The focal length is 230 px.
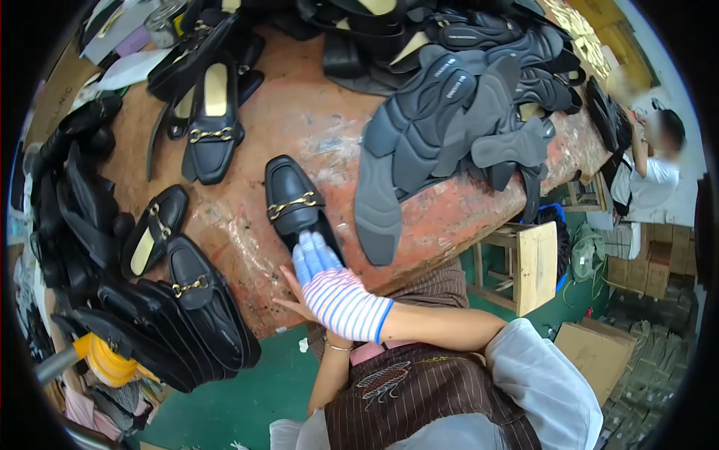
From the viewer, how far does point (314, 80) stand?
352mm

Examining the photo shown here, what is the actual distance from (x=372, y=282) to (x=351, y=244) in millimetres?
77

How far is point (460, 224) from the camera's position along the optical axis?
400 millimetres

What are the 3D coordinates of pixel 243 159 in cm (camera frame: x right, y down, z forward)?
(-20.3, -12.6, 34.9)

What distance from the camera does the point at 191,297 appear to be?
0.283m

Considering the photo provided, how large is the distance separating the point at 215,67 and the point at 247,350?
1.664 ft

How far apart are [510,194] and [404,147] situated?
26.3cm

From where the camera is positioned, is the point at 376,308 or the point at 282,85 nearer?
the point at 376,308

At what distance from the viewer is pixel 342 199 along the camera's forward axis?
0.377m

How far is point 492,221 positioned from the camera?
41.2cm

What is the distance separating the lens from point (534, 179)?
0.403 meters

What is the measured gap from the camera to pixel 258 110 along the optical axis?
345 mm

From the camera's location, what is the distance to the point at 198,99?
0.898 ft

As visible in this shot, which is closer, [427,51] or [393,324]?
[393,324]

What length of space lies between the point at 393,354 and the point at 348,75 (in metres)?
0.488

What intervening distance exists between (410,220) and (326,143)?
0.195 m

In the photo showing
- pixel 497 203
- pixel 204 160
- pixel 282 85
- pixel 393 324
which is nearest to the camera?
pixel 393 324

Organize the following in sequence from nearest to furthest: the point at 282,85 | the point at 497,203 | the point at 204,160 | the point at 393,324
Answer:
1. the point at 393,324
2. the point at 204,160
3. the point at 282,85
4. the point at 497,203

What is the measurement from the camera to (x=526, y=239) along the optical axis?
650 millimetres

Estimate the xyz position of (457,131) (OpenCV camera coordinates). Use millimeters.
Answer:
(164, -170, 342)

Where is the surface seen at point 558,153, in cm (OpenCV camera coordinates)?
(53.6, -21.2, 42.4)

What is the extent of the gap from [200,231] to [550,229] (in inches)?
42.28

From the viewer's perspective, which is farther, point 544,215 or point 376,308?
point 544,215
